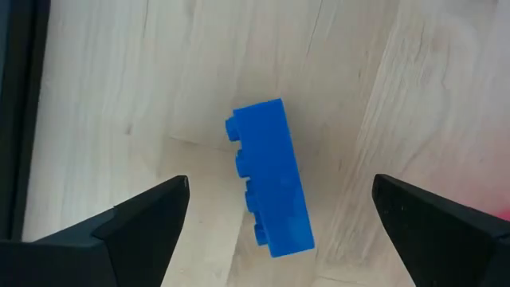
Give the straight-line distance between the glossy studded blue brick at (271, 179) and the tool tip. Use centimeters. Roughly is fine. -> approx. 1 centimeter
